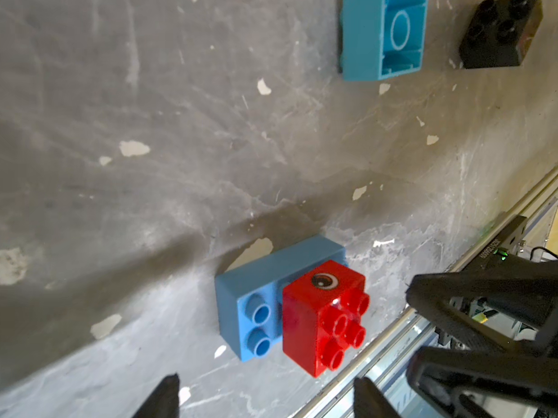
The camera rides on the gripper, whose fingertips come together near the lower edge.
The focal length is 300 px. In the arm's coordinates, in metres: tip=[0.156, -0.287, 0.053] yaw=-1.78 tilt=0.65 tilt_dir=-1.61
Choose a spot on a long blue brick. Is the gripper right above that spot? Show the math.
Long blue brick: pixel (248, 297)
Going straight down, the gripper lands at: (196, 314)
Error right in the picture ≈ 0.015 m
Error up in the picture ≈ 0.012 m
Picture right, in the arm's axes = (cos(yaw), sin(yaw)) = (cos(-1.78), sin(-1.78)) = (-0.208, -0.978)
Picture up, in the arm's axes = (-sin(yaw), cos(yaw)) = (0.978, -0.208)
Move = error right × picture right + error up × picture up = 0.015 × (-0.208, -0.978) + 0.012 × (0.978, -0.208) = (0.009, -0.017) m
Target = tip + move = (0.156, -0.287) + (0.009, -0.017) = (0.165, -0.304) m
Length of the move = √(0.009² + (-0.017)²) = 0.019 m
Lined up (within 0.02 m)? 0.019 < 0.02, so yes
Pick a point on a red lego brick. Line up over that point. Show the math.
Red lego brick: pixel (325, 316)
Going straight down, the gripper lands at: (196, 314)
Error right in the picture ≈ 0.033 m
Error up in the picture ≈ 0.010 m
Picture right, in the arm's axes = (cos(yaw), sin(yaw)) = (cos(-1.78), sin(-1.78)) = (-0.208, -0.978)
Picture up, in the arm's axes = (-sin(yaw), cos(yaw)) = (0.978, -0.208)
Move = error right × picture right + error up × picture up = 0.033 × (-0.208, -0.978) + 0.010 × (0.978, -0.208) = (0.003, -0.034) m
Target = tip + move = (0.156, -0.287) + (0.003, -0.034) = (0.159, -0.321) m
Length of the move = √(0.003² + (-0.034)²) = 0.034 m
Already lined up (within 0.02 m)? 0.034 ≥ 0.02, so no
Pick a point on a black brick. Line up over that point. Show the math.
Black brick: pixel (500, 29)
Going straight down, the gripper lands at: (196, 314)
Error right in the picture ≈ 0.198 m
Error up in the picture ≈ 0.117 m
Picture right, in the arm's axes = (cos(yaw), sin(yaw)) = (cos(-1.78), sin(-1.78)) = (-0.208, -0.978)
Picture up, in the arm's axes = (-sin(yaw), cos(yaw)) = (0.978, -0.208)
Move = error right × picture right + error up × picture up = 0.198 × (-0.208, -0.978) + 0.117 × (0.978, -0.208) = (0.073, -0.218) m
Target = tip + move = (0.156, -0.287) + (0.073, -0.218) = (0.229, -0.505) m
Length of the move = √(0.073² + (-0.218)²) = 0.230 m
Already lined up (within 0.02 m)? 0.230 ≥ 0.02, so no
